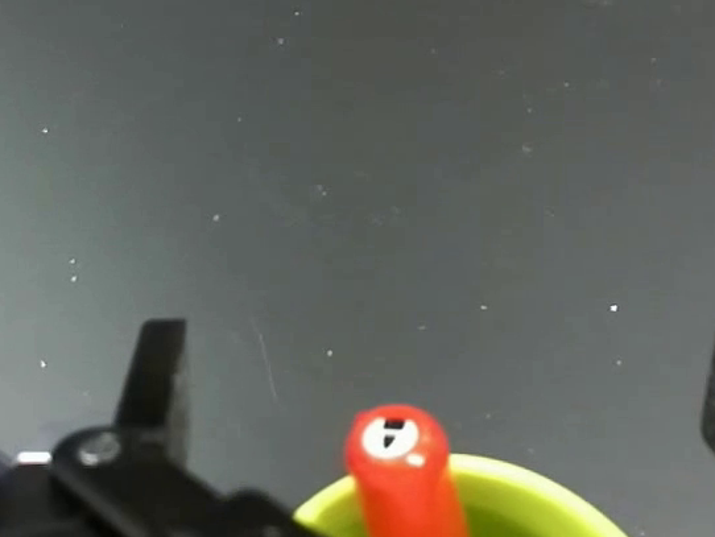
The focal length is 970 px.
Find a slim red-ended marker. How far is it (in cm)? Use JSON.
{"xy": [395, 446], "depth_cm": 15.8}
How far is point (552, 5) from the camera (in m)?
0.34
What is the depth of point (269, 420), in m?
0.28
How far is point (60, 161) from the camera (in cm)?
31.7
